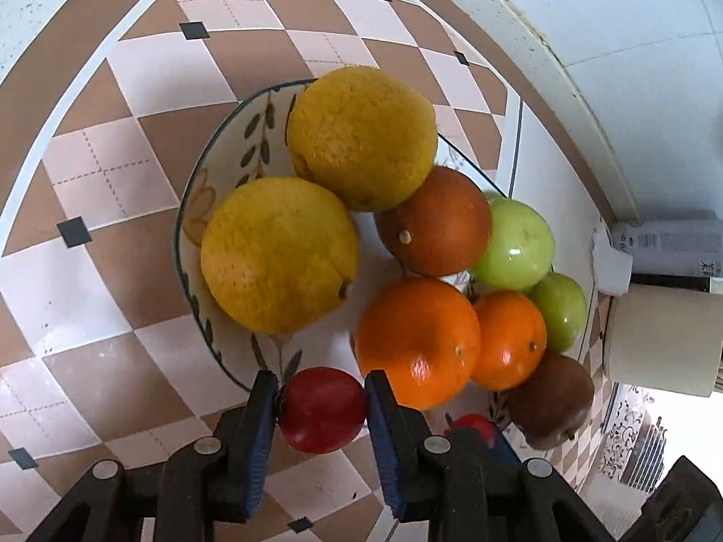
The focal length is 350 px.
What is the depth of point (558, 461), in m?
0.346
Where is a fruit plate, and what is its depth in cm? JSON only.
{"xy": [248, 149], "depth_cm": 13.9}
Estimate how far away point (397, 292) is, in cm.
15.4
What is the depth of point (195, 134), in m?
0.146
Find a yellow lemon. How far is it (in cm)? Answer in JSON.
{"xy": [280, 243], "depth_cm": 10.2}
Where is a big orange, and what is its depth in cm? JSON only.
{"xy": [417, 332], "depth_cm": 14.1}
